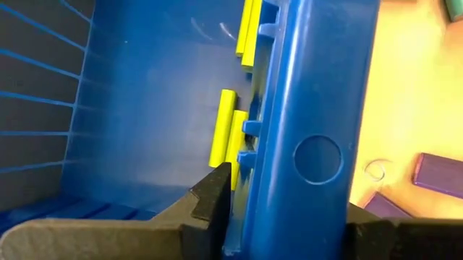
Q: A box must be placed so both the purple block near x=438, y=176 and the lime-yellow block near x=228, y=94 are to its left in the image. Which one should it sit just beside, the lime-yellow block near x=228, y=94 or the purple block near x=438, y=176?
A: the purple block
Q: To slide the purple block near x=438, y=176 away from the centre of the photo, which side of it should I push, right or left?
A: left
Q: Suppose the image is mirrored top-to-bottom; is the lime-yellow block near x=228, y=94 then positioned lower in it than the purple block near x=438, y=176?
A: yes
